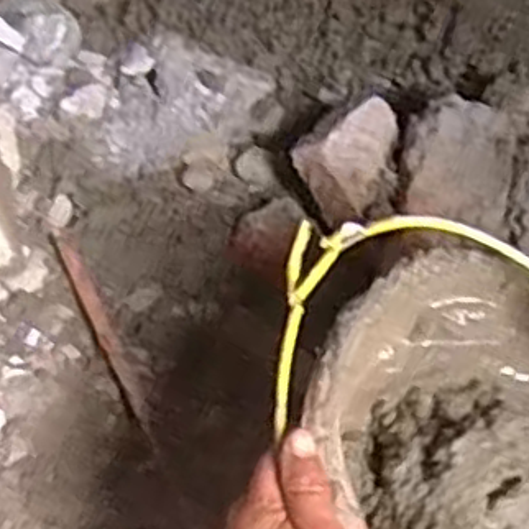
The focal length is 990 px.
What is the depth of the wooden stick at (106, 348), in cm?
76.0
